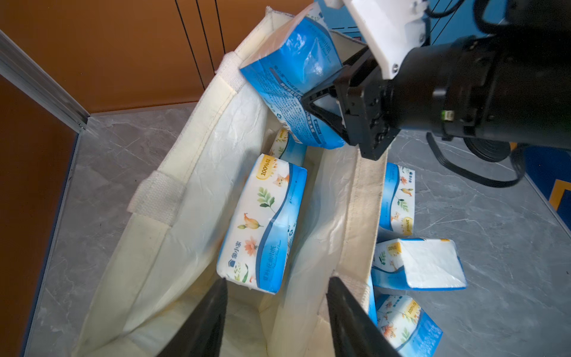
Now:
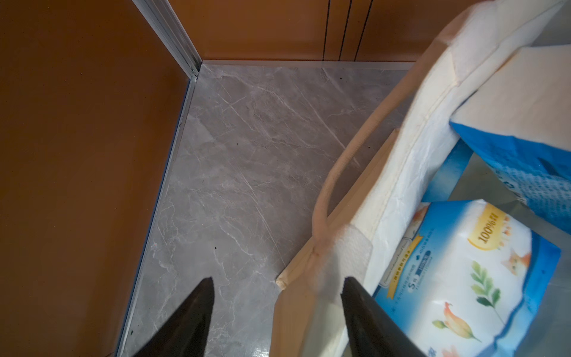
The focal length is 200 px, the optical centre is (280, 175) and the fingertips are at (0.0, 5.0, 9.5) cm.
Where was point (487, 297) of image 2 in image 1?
[267, 203]
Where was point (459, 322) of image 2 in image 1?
[252, 221]
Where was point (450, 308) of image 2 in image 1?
[246, 215]
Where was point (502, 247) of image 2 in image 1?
[273, 174]
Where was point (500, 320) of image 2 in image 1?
[273, 212]
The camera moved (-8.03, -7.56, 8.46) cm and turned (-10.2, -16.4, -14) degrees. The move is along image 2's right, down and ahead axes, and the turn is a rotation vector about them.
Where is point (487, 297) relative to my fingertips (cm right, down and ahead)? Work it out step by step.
Same point in image 1: (267, 203)
Lens distortion: small
Without the rotation = (267, 203) rotated by (10.2, 16.4, 14) degrees = (322, 171)
Disparity in x = 322 - 487 = -165 px
Pixels from centre = 322 - 280 = 42 px
Depth = (focal length * move right - pixels from centre * move ahead) / disparity = (200 * (-8.03) - 42 * 8.46) / (-165) = (-1606 - 355.32) / (-165) = -1961.32 / (-165) = 11.9 cm
Right of the camera ≈ 12.4 cm
Down from the camera ≈ 6.8 cm
Offset = (right, down, depth) - fingertips = (12.4, 6.8, 11.9) - (0.0, 5.0, 9.5) = (12.4, 1.8, 2.4) cm
Between the fingers? no
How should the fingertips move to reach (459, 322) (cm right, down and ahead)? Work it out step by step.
Same point in image 1: (252, 221)
Lens distortion: small
Without the rotation = (252, 221) rotated by (10.2, 16.4, 14) degrees = (303, 184)
Disparity in x = 303 - 459 = -156 px
Pixels from centre = 303 - 280 = 23 px
Depth = (focal length * move right - pixels from centre * move ahead) / disparity = (200 * (-8.03) - 23 * 8.46) / (-156) = (-1606 - 194.58) / (-156) = -1800.58 / (-156) = 11.5 cm
Right of the camera ≈ 10.3 cm
Down from the camera ≈ 8.0 cm
Offset = (right, down, depth) - fingertips = (10.3, 8.0, 11.5) - (0.0, 5.0, 9.5) = (10.3, 3.0, 2.0) cm
Between the fingers? no
